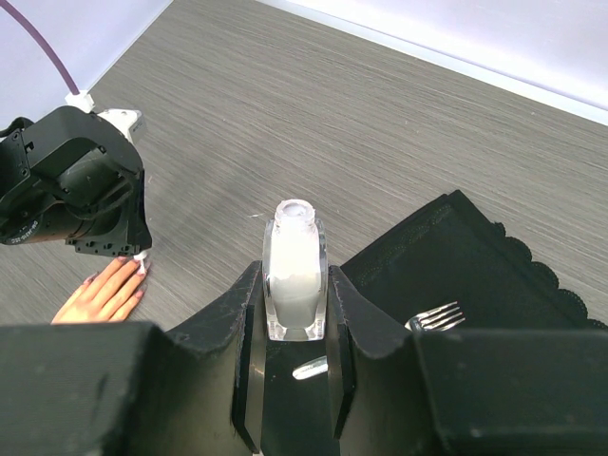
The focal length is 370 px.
[request] Distance of the spot at (326, 187) from the lens?
[reply] 498 mm
[request] The spot at (326, 187) is how far from the spot at (337, 126)?
[reply] 97 mm
[request] Compare the depth of the spot at (337, 126) and the spot at (110, 144); which is closer to the camera?
[reply] The spot at (110, 144)
[request] Looking from the camera, how much further away is the spot at (251, 75) than the spot at (354, 318)?
[reply] 509 mm
[request] Is the spot at (105, 186) out past 200 mm from the camera?
[reply] Yes
[request] Is the spot at (543, 39) more than 700 mm from where the picture was taken?
[reply] No
[request] If I drew a straight line from the spot at (543, 39) to the spot at (251, 75), how long would it be?
[reply] 407 mm
